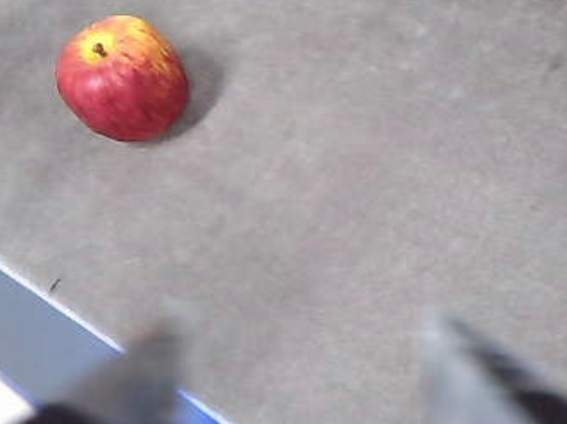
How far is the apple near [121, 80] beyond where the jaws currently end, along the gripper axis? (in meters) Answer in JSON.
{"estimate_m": 0.323}
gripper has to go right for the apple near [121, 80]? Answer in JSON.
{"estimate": false}
